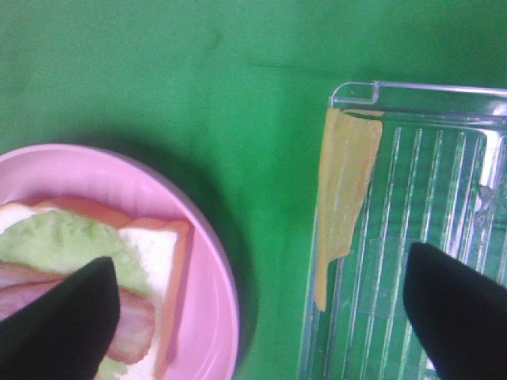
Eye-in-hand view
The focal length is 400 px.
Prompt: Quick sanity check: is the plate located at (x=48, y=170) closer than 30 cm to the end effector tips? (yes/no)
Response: yes

